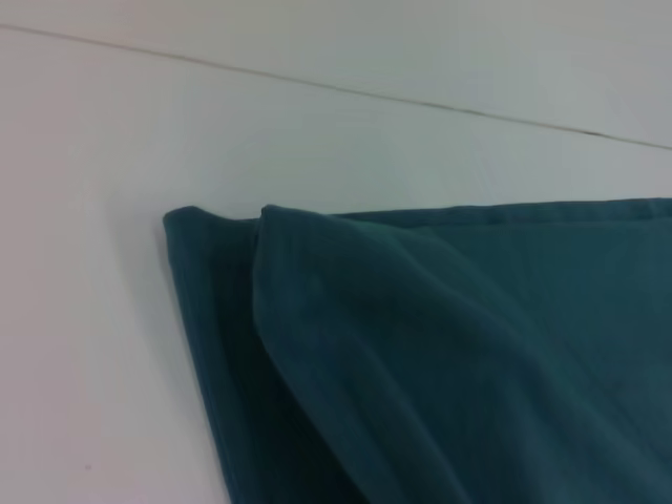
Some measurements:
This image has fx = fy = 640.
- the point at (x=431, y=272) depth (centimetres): 29.0
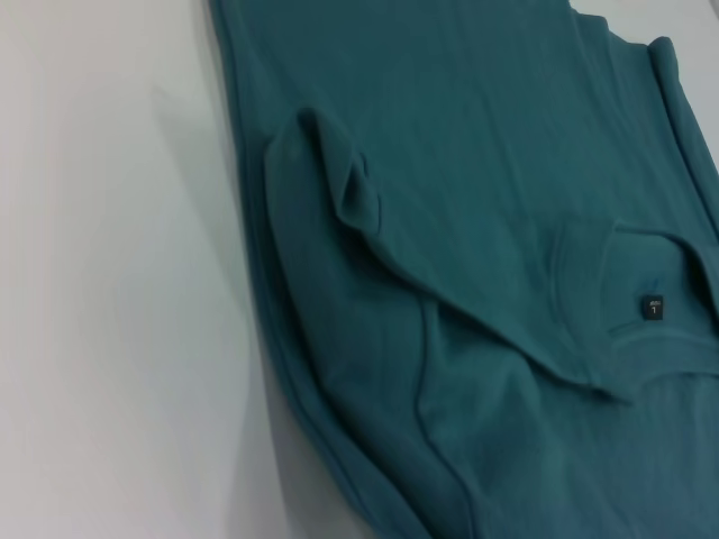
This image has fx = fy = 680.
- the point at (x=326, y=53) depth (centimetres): 33.3
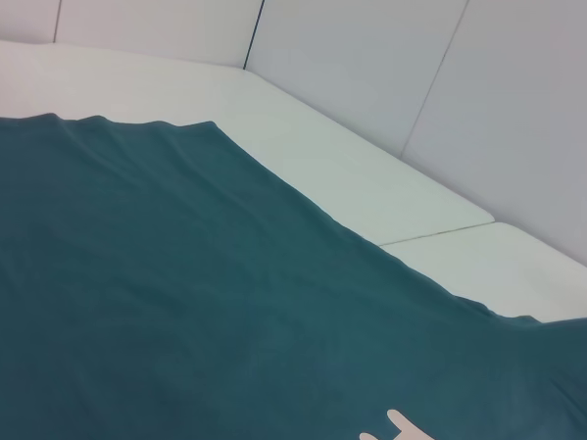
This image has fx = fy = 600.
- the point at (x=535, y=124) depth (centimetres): 81.7
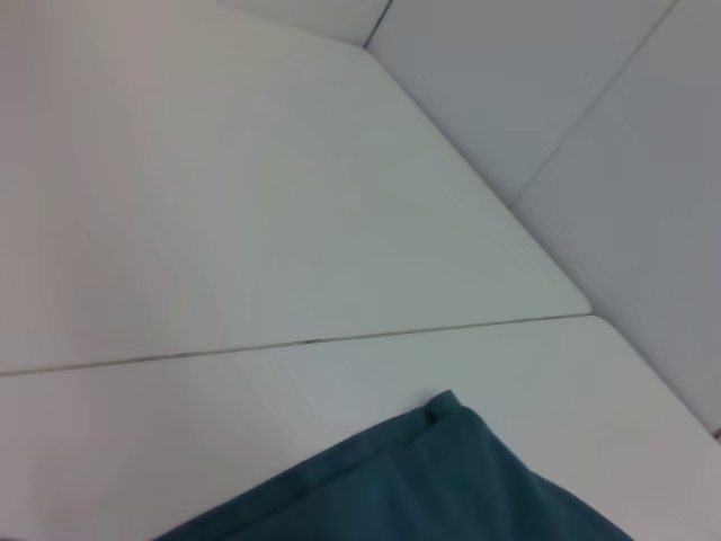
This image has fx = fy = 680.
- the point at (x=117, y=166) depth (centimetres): 56.5
